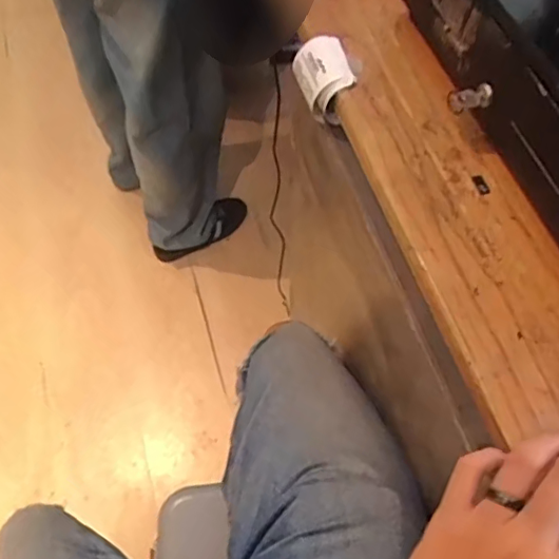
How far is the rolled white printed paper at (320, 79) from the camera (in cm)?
54.0
